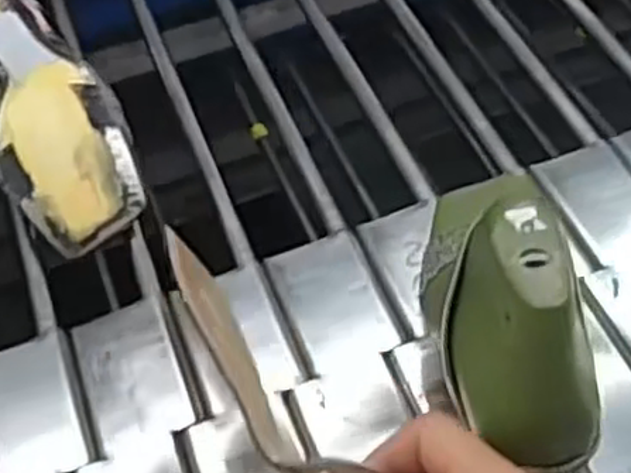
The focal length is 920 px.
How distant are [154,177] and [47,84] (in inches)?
13.67

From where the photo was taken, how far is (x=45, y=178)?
60.3 cm

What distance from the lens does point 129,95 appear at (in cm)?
97.1

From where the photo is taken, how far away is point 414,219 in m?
0.600

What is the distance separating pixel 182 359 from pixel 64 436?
80 millimetres

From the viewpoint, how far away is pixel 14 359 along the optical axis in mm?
569

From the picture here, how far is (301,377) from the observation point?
0.539 metres

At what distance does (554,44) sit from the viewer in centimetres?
103.7

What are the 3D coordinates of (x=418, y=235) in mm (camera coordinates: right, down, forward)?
(67, 0, 590)

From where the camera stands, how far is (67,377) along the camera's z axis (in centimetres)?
55.4

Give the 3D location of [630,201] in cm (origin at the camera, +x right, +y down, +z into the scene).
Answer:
(20.8, -2.3, 60.0)

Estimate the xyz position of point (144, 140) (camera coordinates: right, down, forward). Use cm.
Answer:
(-17.5, -9.7, 96.8)

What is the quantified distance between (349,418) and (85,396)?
15.7cm

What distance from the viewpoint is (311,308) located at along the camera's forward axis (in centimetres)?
56.4

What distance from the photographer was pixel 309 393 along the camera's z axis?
0.531 m
